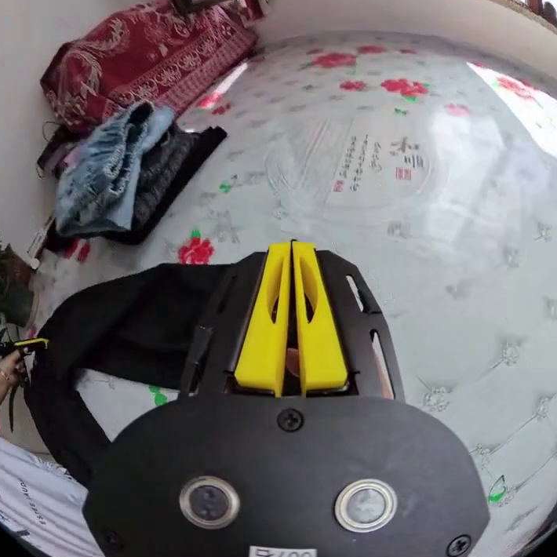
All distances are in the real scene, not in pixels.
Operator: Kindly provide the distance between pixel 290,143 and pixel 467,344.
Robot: 0.489 meters.
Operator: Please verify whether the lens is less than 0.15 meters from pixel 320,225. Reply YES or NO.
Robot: NO.
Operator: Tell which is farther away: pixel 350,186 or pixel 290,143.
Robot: Pixel 290,143.
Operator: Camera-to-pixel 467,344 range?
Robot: 0.208 meters.
